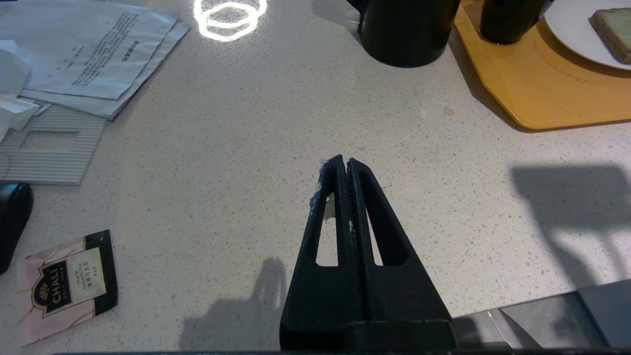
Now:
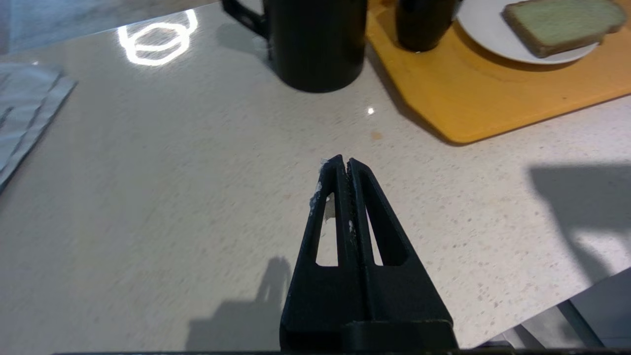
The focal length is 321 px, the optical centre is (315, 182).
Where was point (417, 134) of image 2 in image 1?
[488, 116]
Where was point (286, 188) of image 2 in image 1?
[361, 142]
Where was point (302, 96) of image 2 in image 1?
[384, 67]
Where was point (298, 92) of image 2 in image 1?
[381, 64]
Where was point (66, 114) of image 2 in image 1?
[179, 53]
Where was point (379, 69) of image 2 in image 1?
[459, 54]
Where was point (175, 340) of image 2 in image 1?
[254, 244]
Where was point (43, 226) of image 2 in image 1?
[155, 138]
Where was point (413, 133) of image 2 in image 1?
[483, 115]
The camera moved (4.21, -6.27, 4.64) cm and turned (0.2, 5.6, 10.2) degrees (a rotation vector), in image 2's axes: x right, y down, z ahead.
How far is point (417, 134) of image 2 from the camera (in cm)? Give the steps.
In image 1: (488, 116)
Lens distortion: small
Without the rotation = (488, 116) rotated by (-0.2, -5.6, -10.2) degrees = (436, 94)
Disparity in y = 94 - 134 = -40 px
Pixels from centre = 94 - 182 = -88 px
Depth = (focal length * move down - pixels from centre * move ahead) / disparity = (321 * (-6.27) - (-88) * 4.64) / (-40) = (-2012.67 - (-408.32)) / (-40) = -1604.35 / (-40) = 40.1 cm
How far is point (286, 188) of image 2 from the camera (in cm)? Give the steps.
In image 1: (361, 142)
Lens distortion: small
Without the rotation = (361, 142) rotated by (-0.2, -5.6, -10.2) degrees = (322, 139)
Disparity in y = 139 - 188 = -49 px
Pixels from centre = 139 - 182 = -43 px
Depth = (focal length * move down - pixels from centre * move ahead) / disparity = (321 * (-6.27) - (-43) * 4.64) / (-49) = (-2012.67 - (-199.52)) / (-49) = -1813.15 / (-49) = 37.0 cm
